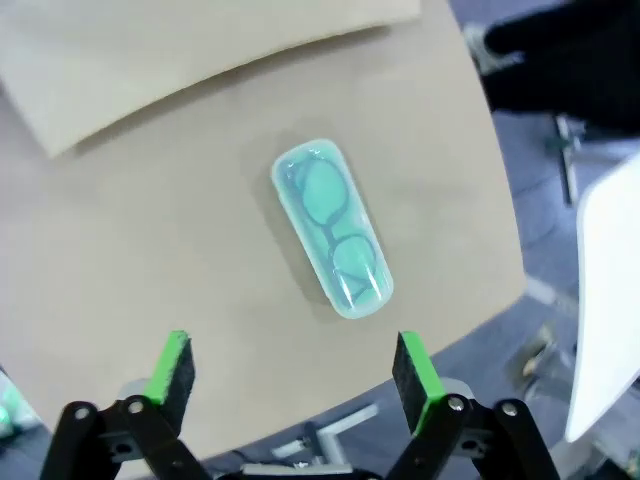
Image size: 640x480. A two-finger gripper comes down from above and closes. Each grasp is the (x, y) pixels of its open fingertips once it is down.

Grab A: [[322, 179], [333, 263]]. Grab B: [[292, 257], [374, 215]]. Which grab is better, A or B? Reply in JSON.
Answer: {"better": "B", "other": "too_narrow"}

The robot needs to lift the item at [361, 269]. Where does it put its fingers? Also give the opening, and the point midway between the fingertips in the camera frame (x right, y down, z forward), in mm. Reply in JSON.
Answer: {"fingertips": [[290, 251], [371, 211]], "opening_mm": 82, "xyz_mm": [10, -15, 320]}

